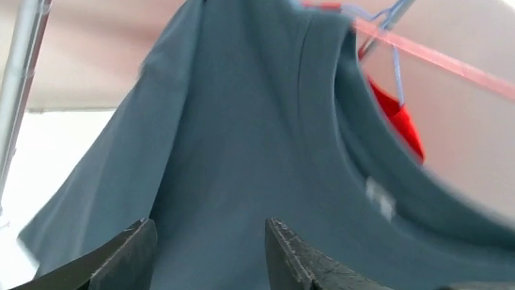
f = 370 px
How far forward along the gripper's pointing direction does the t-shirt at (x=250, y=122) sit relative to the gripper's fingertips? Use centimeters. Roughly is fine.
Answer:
About 11 centimetres.
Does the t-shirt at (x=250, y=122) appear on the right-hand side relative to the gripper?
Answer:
Yes.
